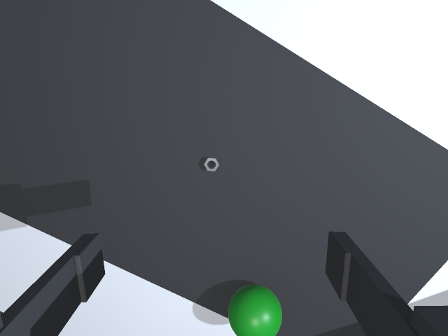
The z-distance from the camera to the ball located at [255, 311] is 27.8 cm.
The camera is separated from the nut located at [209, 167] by 28.2 cm.
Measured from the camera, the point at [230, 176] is 29.0 cm away.
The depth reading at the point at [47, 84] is 26.6 cm.
